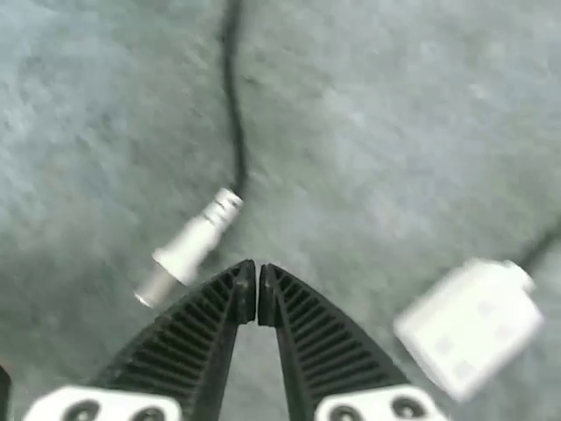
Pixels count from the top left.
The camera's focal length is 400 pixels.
With the gripper at the image centre, which of its sides is less likely to bump the boxy white outlet socket, left or right?
A) right
B) left
=> B)
Does a leftward nudge carry the boxy white outlet socket away from the centre or toward the centre of the image?
A) toward the centre
B) away from the centre
=> A)
